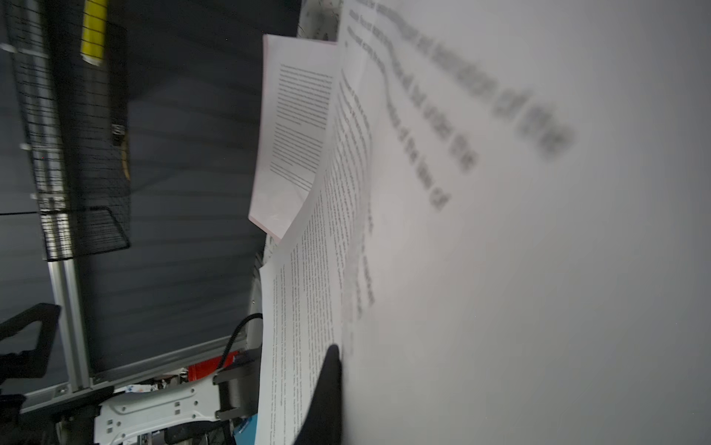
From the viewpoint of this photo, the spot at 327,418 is 6.1cm away.
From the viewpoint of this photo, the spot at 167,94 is 46.2cm away.
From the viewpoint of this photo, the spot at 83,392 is 39.0cm away.
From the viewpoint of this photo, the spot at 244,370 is 40.0cm away.
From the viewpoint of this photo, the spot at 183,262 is 60.8cm away.
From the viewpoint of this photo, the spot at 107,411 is 38.6cm away.
